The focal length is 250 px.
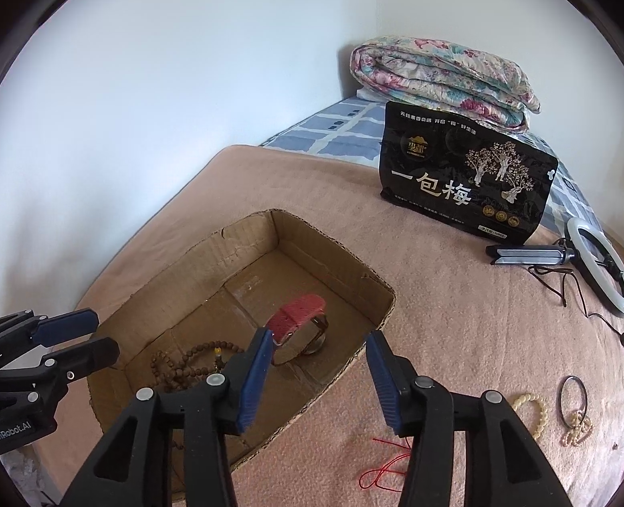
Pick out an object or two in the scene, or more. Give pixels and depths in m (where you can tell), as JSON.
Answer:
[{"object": "open cardboard box", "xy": [338, 247], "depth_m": 0.211}, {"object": "brown wooden bead necklace", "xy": [186, 361]}, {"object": "red-strap watch", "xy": [296, 317], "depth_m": 0.152}, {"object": "pearl string", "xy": [578, 431]}, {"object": "black snack bag", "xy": [467, 187], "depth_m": 0.261}, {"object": "green pendant", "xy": [384, 467], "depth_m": 0.134}]

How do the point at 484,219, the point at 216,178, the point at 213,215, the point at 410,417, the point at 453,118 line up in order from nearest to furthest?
1. the point at 410,417
2. the point at 453,118
3. the point at 484,219
4. the point at 213,215
5. the point at 216,178

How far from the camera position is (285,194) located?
37.8 centimetres

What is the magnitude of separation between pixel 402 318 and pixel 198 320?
0.697 feet

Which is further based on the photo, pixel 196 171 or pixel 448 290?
pixel 196 171

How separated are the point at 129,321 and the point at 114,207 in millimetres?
239

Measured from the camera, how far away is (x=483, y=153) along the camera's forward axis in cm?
22.6

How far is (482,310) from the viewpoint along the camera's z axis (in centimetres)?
22.2

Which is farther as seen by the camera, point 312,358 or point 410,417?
point 312,358

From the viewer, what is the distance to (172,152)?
1.247ft

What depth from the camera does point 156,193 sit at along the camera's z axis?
382 mm

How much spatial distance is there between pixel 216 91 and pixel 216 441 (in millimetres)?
552

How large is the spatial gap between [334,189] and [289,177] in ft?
0.28

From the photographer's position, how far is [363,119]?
66.3 cm

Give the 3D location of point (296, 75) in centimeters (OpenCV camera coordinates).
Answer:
(-4.8, -52.8, 59.0)

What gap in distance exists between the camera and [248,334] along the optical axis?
22.2 cm

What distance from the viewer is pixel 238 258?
265mm

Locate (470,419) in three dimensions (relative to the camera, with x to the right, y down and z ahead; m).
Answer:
(0.051, 0.052, 0.053)
